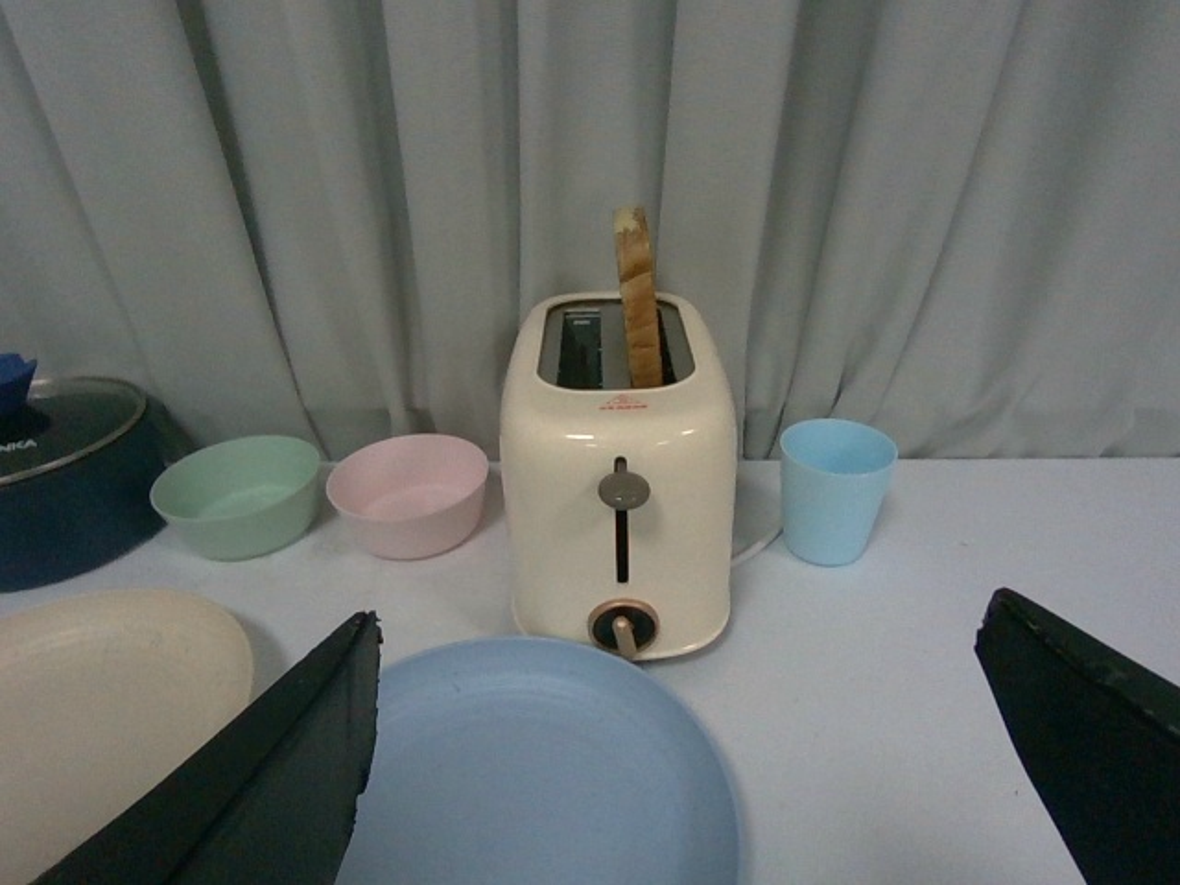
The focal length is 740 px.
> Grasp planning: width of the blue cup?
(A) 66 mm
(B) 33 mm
A
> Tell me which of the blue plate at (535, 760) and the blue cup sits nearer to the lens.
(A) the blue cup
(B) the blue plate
B
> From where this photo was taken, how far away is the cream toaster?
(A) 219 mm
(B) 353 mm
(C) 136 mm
B
